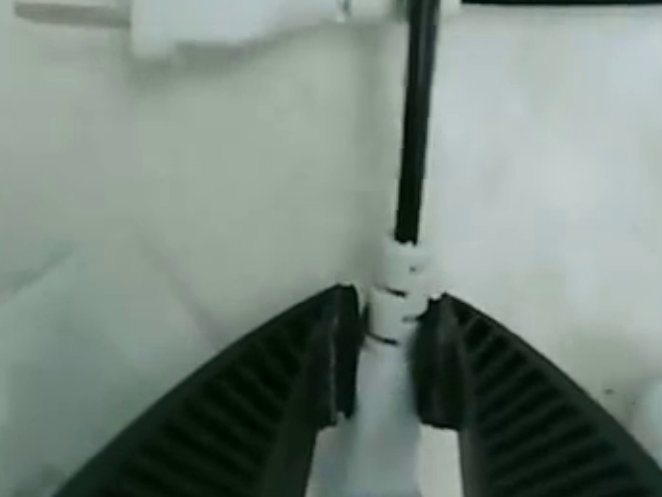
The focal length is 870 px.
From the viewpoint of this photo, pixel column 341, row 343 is 13 centimetres away.
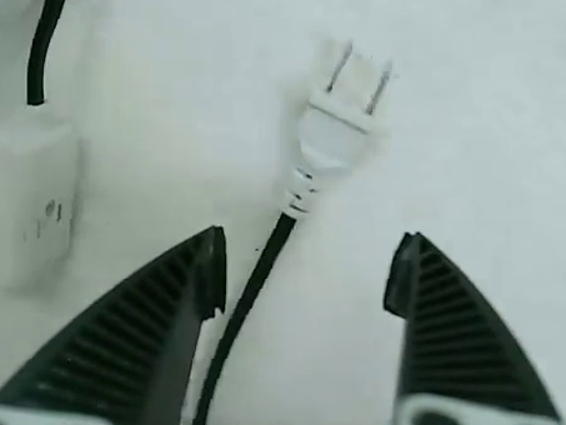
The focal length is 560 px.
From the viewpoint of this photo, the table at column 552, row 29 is 15 centimetres away.
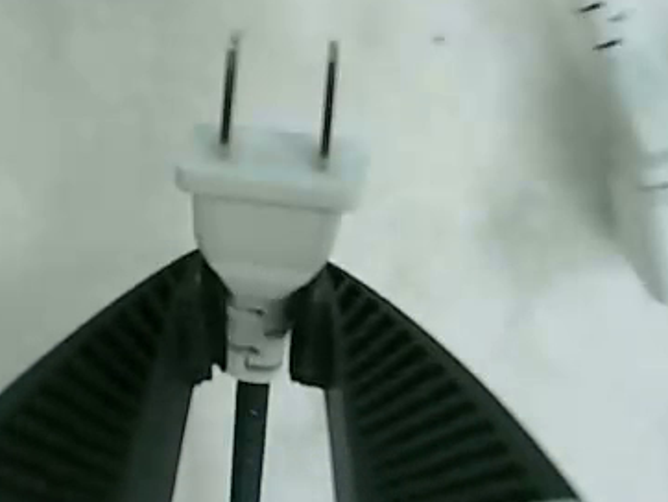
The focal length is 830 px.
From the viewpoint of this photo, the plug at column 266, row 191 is 12 centimetres away.
